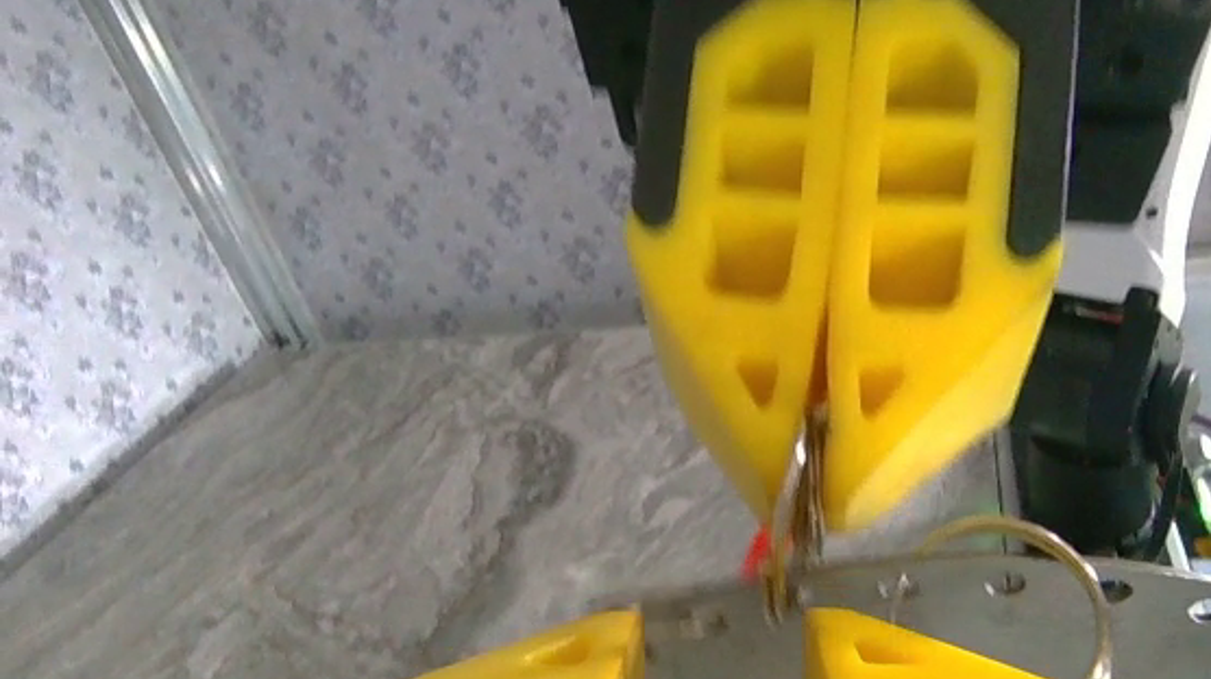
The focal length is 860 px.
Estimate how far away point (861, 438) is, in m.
0.094
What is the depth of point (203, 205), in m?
0.857
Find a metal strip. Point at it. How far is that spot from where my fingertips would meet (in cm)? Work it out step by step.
Where the fingertips would meet: pixel (719, 660), depth ≈ 9.3 cm
Metal strip: pixel (181, 120), depth ≈ 81.9 cm
Ahead = object depth − fingertip depth = 81.9 − 9.3 = 72.6 cm
Right of the fingertips ≈ -51.0 cm
Down from the fingertips ≈ -24.6 cm
Straight-line distance = √(ahead² + right² + down²) = √(72.6² + (-51.0)² + (-24.6)²) = 92.1 cm
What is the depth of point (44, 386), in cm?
70.2
